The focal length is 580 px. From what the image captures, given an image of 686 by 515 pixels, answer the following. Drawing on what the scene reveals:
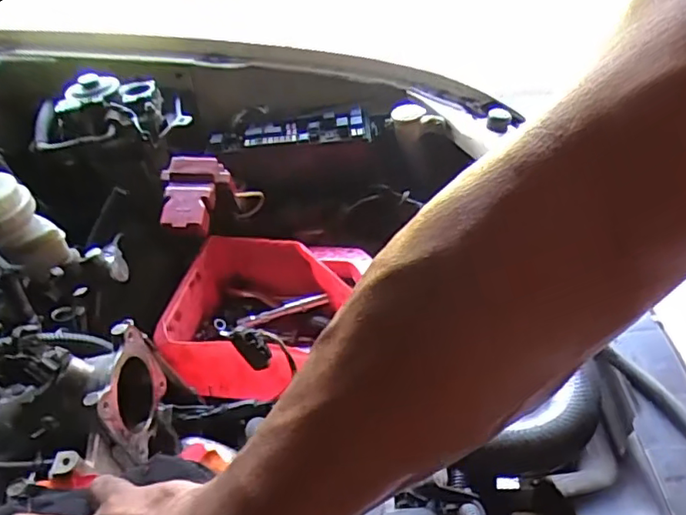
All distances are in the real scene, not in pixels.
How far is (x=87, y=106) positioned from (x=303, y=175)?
0.276 meters

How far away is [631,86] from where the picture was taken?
0.193 meters

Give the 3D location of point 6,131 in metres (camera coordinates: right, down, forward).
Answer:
(-0.439, -0.165, 0.764)

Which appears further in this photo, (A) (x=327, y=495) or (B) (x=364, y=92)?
(B) (x=364, y=92)

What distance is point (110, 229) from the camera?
0.700 m

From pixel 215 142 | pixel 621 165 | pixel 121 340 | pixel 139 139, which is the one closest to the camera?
pixel 621 165

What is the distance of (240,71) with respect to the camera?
0.811 meters

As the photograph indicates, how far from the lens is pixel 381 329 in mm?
236

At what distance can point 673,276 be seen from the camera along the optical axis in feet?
0.721

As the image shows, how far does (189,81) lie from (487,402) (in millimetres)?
712

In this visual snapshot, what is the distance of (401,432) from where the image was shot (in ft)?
0.809

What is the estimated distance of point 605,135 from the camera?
0.651 feet

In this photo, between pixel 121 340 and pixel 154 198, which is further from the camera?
pixel 154 198

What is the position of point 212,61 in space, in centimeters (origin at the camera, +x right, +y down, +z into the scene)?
(-17.6, -26.6, 78.8)

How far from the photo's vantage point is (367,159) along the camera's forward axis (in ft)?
2.535

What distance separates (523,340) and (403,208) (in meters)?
0.556

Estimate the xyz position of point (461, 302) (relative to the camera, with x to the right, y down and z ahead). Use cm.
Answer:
(4.7, 1.8, 22.7)

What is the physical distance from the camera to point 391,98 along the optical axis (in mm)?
843

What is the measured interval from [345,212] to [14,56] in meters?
0.484

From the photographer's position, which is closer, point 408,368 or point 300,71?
point 408,368

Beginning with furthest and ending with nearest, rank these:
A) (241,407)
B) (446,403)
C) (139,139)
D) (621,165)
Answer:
1. (139,139)
2. (241,407)
3. (446,403)
4. (621,165)

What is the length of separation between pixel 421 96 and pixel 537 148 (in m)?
0.633

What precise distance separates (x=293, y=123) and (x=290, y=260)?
0.608 feet
